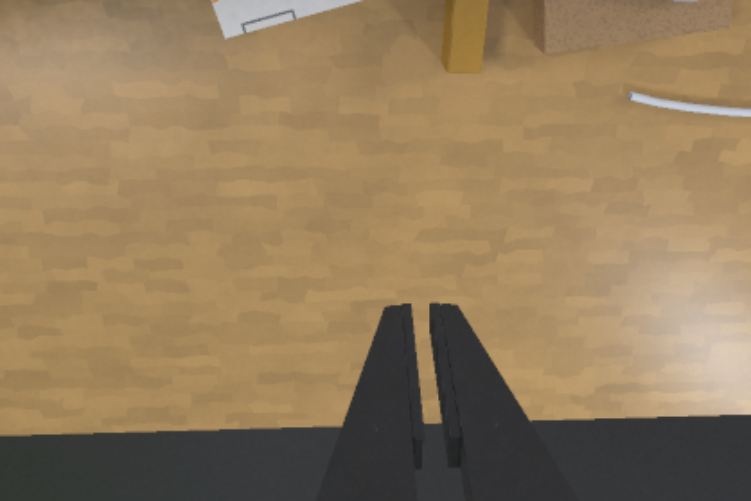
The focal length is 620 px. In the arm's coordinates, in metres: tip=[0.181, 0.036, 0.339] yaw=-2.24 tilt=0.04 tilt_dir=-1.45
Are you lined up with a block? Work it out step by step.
Block: pixel (464, 24)
Going straight down, the gripper lands at: (371, 31)
Error right in the picture ≈ 0.058 m
Error up in the picture ≈ 0.009 m
Picture right, in the arm's axes = (cos(yaw), sin(yaw)) = (cos(-2.24), sin(-2.24)) = (-0.620, -0.784)
Picture up, in the arm's axes = (-sin(yaw), cos(yaw)) = (0.784, -0.620)
Move = error right * picture right + error up * picture up = 0.058 * (-0.620, -0.784) + 0.009 * (0.784, -0.620) = (-0.029, -0.051) m
New position = tip + move = (0.181, 0.036) + (-0.029, -0.051) = (0.152, -0.015) m
Distance to move = sqrt((-0.029)^2 + (-0.051)^2) = 0.059 m
Lined up (within 0.02 m)? 0.059 >= 0.02, so no
